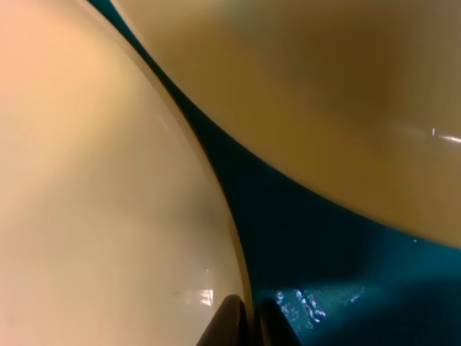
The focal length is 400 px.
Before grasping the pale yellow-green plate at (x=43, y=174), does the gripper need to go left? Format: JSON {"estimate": true}
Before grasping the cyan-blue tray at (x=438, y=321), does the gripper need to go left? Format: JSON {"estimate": false}
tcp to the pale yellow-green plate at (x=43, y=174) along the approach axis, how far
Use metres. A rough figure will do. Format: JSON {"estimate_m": 0.03}
